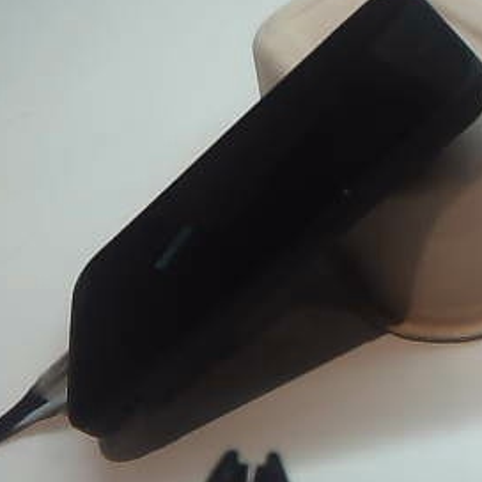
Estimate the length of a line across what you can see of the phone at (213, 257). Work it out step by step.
Physical size ≈ 16.5 cm
Edges: (69, 394), (454, 32)
Size in the image = √((454 − 69)² + (394 − 32)²) = 528 px
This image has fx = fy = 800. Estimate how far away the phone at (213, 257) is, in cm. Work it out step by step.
Depth = focal length × physical size ÷ size in the image = 800 × 16.5 ÷ 528 = 25.0 cm
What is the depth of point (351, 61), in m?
0.255
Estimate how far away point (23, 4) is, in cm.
62.4
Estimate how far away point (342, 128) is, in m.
0.237
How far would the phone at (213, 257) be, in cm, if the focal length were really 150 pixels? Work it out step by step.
Depth = focal length × physical size ÷ size in the image = 150 × 16.5 ÷ 528 = 4.7 cm
